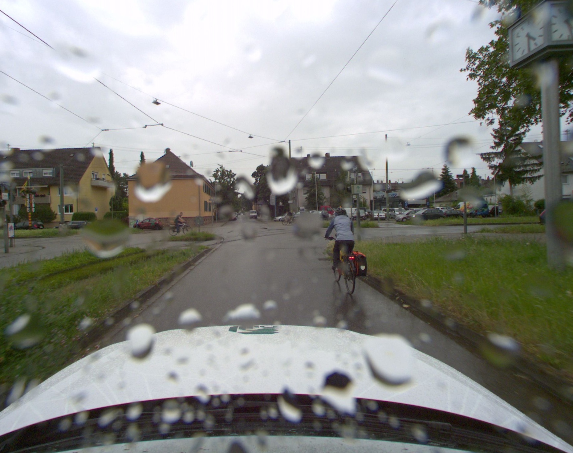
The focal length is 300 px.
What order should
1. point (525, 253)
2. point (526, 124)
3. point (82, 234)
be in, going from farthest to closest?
1. point (82, 234)
2. point (526, 124)
3. point (525, 253)

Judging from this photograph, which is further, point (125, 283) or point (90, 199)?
point (90, 199)

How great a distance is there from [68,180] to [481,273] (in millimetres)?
50746

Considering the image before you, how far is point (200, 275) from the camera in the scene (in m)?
7.25

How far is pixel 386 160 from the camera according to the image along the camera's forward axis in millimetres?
43016

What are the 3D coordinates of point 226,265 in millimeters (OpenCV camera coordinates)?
(-1800, 1120, 8587)

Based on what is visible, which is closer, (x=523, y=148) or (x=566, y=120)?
(x=566, y=120)

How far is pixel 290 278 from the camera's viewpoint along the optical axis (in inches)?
282

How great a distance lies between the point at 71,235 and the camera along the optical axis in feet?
83.6

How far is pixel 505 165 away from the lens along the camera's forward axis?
1861 inches

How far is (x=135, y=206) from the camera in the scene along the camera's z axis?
127 ft

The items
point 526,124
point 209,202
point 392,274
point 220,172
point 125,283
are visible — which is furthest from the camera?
point 220,172

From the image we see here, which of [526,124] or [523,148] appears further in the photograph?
[523,148]

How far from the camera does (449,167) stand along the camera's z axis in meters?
81.9

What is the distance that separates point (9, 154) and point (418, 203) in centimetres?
7575

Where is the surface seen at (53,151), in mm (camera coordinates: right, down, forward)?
(-39374, -12426, 45169)

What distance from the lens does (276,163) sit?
67.4 metres

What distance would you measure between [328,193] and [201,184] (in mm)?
30706

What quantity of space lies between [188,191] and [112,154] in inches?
1654

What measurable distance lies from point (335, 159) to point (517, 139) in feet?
102

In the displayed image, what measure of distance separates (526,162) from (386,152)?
27012mm

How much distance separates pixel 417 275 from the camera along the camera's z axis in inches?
236

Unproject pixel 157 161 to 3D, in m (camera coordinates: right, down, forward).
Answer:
(-18.95, -9.42, 41.11)
